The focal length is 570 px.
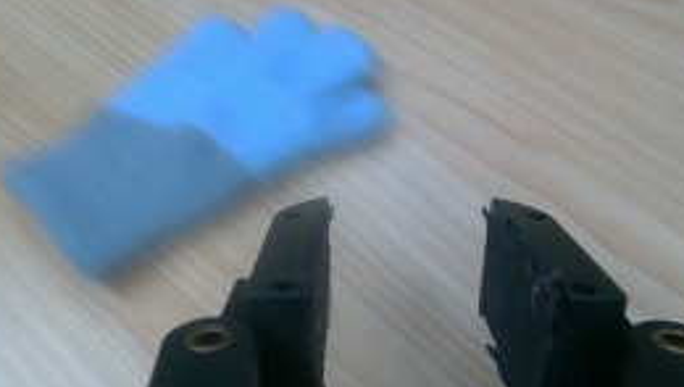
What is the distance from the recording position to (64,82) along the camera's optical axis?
232mm

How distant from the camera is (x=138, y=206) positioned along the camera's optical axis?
187 millimetres

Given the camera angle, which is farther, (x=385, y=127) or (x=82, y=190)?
(x=385, y=127)

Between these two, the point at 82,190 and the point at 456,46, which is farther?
the point at 456,46

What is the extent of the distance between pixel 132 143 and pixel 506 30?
149mm

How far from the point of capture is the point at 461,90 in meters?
0.217

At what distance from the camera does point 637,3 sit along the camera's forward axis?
23.3 centimetres

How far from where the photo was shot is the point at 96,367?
17.5 centimetres

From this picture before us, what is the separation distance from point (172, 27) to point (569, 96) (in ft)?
0.529

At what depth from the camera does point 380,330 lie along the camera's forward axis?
0.573 ft

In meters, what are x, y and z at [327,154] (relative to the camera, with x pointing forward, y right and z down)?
(0.207, -0.005, -0.014)

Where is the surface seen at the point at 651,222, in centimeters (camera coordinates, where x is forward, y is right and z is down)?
(18.6, 10.2, 1.0)

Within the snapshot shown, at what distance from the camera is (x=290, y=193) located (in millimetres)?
201

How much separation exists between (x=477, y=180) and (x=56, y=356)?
0.489 ft

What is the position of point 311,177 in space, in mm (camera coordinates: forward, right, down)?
(203, -11, -5)

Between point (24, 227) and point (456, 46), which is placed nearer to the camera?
point (24, 227)

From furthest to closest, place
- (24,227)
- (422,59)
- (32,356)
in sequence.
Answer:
(422,59)
(24,227)
(32,356)

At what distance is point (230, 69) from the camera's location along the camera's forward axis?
0.217 metres

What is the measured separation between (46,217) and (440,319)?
13.0 cm

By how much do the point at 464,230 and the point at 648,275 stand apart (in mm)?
59

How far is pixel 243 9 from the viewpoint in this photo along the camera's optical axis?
0.245 meters

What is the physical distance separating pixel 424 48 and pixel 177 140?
102mm

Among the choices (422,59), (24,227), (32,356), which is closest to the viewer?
(32,356)
